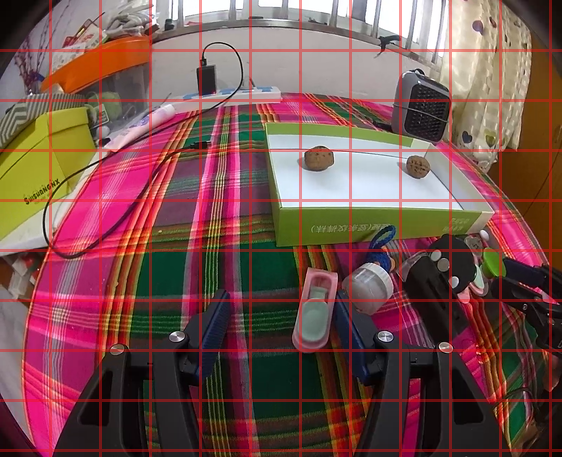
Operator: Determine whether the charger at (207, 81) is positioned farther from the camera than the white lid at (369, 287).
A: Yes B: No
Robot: A
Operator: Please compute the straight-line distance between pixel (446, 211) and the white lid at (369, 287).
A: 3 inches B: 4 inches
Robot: B
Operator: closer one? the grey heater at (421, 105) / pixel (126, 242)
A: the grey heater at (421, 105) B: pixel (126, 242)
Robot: B
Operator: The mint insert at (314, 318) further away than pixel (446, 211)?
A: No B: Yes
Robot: A
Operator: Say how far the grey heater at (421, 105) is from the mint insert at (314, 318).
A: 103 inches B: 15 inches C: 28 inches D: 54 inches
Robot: B
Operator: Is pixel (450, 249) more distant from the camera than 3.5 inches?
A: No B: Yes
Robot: B
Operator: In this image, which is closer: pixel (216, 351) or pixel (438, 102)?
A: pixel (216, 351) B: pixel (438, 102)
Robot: A
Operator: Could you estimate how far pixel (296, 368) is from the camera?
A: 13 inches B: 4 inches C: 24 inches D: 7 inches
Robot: B
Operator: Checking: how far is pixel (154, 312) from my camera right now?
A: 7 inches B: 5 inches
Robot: B
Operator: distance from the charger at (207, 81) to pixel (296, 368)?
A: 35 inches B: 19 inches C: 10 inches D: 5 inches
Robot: B
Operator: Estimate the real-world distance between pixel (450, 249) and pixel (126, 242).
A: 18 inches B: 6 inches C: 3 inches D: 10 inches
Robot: D
